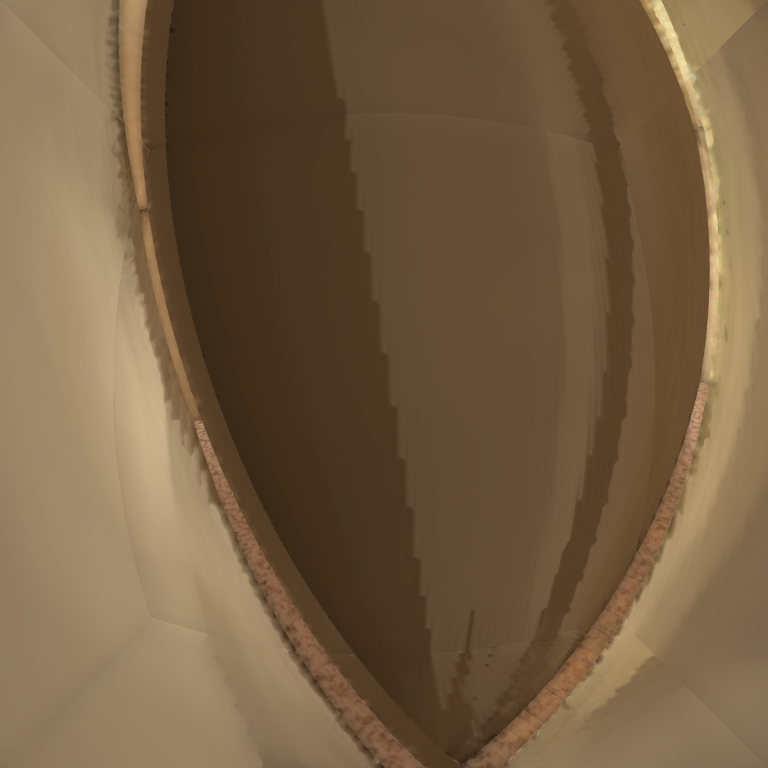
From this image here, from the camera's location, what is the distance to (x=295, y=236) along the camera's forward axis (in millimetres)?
76

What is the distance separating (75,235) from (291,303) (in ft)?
1.695

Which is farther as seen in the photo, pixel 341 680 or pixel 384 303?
pixel 341 680

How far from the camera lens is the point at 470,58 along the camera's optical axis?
0.305 ft

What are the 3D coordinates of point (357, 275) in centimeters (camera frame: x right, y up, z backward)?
(-0.7, 2.9, -8.9)

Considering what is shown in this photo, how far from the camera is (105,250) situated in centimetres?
56.0

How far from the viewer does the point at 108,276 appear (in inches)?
22.02

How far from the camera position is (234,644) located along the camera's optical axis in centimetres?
38.8

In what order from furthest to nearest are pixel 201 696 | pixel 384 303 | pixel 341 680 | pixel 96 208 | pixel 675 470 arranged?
pixel 675 470 > pixel 341 680 > pixel 96 208 > pixel 201 696 > pixel 384 303

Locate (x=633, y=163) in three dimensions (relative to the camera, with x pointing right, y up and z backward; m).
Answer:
(0.246, 0.218, -0.228)

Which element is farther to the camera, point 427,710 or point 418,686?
point 427,710

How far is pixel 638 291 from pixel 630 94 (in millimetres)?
263

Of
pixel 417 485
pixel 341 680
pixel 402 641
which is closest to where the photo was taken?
pixel 417 485

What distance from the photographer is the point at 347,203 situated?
0.082 metres

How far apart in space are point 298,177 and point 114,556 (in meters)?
0.292

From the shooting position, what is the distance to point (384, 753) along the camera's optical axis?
0.794m

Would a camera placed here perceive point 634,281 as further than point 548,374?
Yes

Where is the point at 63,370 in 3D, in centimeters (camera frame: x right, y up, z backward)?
(-29.3, 1.2, -21.9)

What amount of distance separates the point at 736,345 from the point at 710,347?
412.4 centimetres

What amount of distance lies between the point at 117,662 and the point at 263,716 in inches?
11.48

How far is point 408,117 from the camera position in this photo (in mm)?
85

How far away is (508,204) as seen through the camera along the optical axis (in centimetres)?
12.0

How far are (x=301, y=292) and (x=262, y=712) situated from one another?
1.601 feet
